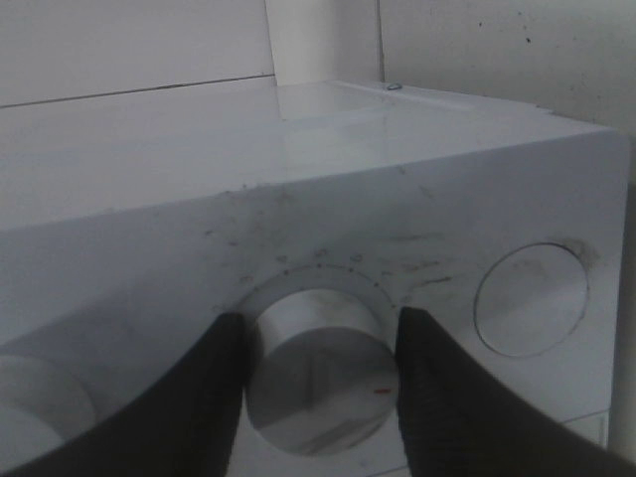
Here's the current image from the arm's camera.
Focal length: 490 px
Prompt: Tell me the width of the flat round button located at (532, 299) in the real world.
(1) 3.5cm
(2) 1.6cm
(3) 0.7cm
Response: (1)

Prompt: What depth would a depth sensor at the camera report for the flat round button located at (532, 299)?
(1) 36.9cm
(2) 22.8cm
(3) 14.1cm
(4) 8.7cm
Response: (3)

